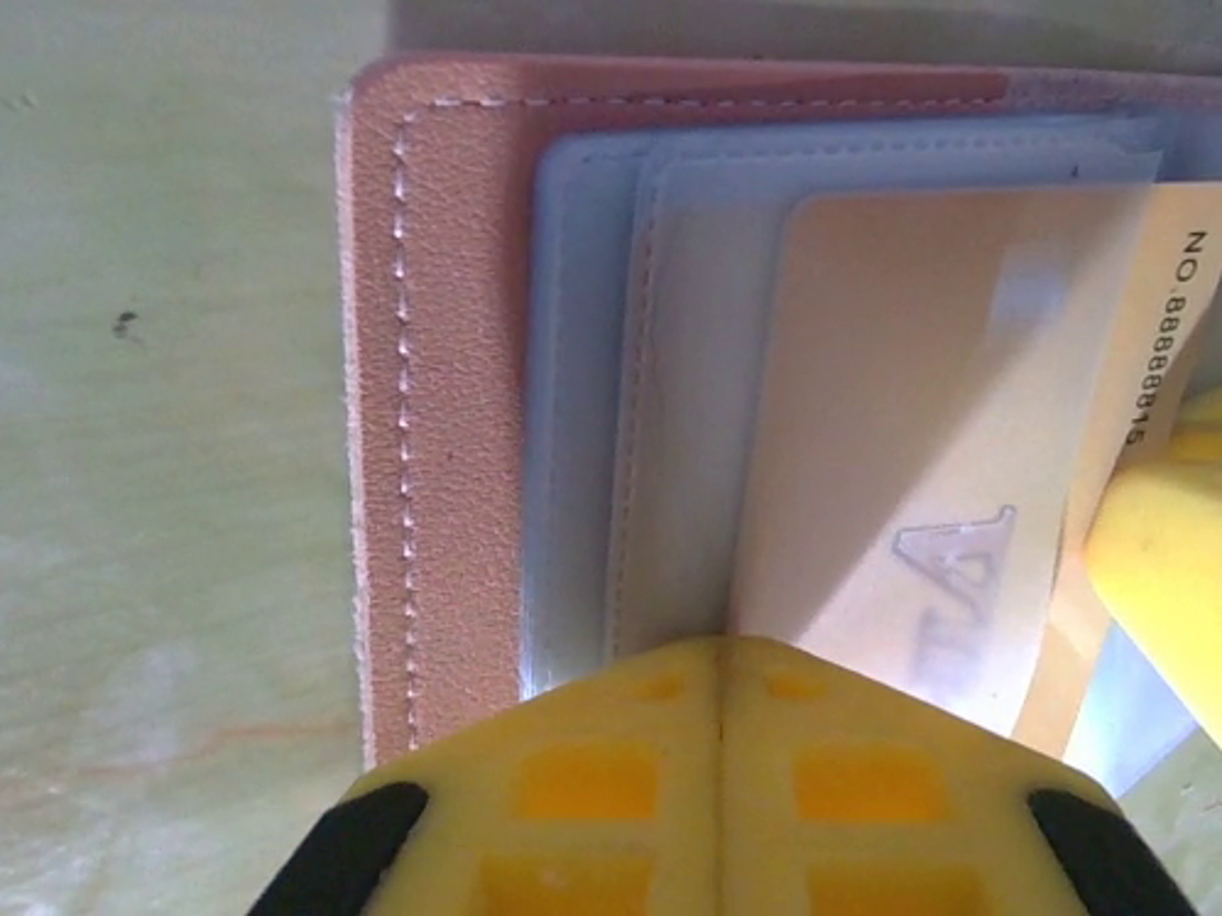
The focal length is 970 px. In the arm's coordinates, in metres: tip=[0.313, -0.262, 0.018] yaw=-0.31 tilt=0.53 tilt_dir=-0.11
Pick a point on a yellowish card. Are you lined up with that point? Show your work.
Yellowish card: pixel (931, 451)
Spot straight below the gripper: (721, 628)
Offset right in the image ≈ 0.021 m
Offset up in the image ≈ 0.017 m
Image right, in the arm's axes = (cos(yaw), sin(yaw)) = (cos(-0.31), sin(-0.31)) = (0.952, -0.305)
Image up, in the arm's axes = (-sin(yaw), cos(yaw)) = (0.305, 0.952)
Move = offset right · image right + offset up · image up = 0.021 · (0.952, -0.305) + 0.017 · (0.305, 0.952) = (0.025, 0.010) m
Goal = tip + move = (0.313, -0.262) + (0.025, 0.010) = (0.338, -0.252) m
Distance to move = √(0.025² + 0.010²) = 0.027 m
Lined up (within 0.02 m)? 0.027 ≥ 0.02, so no
